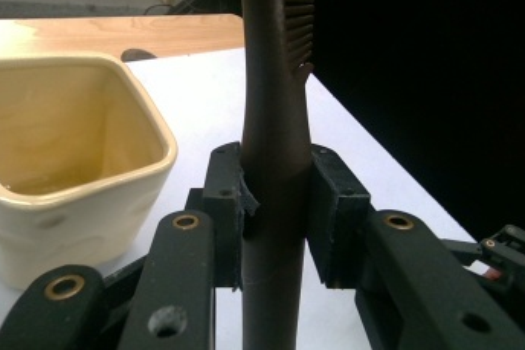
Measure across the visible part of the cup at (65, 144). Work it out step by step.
Physical size ≈ 12.0 cm
Opposite edges: (40, 57), (100, 262)
Size in the image = √((100 - 40)² + (262 - 57)²) = 214 px
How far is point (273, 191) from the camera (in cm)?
9.0
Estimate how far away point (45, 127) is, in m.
0.195
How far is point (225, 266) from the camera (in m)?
0.081
